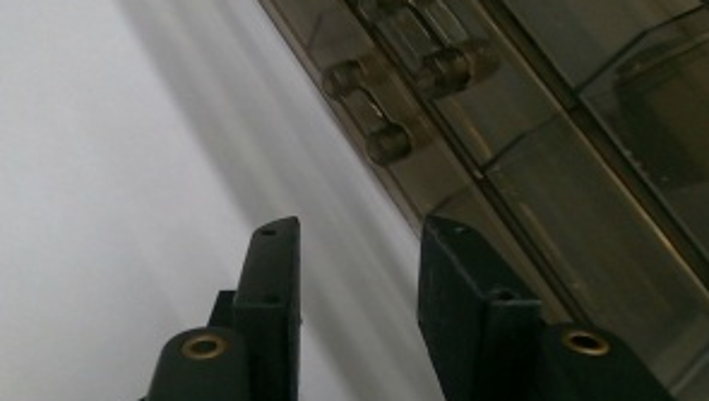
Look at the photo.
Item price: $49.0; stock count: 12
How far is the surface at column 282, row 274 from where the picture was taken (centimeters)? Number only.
8.0
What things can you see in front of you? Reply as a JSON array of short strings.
["translucent brownish plastic object", "white surface", "black gripper fingers"]
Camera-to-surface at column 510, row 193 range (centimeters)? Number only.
13.5
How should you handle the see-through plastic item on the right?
Gently, without squeezing hard
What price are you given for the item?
The item's price is $49.0.
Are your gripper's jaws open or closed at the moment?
Open
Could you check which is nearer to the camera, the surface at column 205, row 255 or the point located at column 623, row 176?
point located at column 623, row 176
